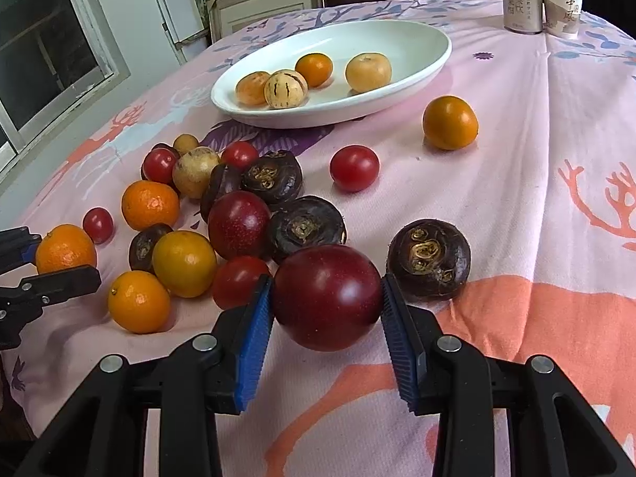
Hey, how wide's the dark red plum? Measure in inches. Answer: 1.5 in
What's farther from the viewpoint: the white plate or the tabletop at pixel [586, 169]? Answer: The white plate, it's more distant.
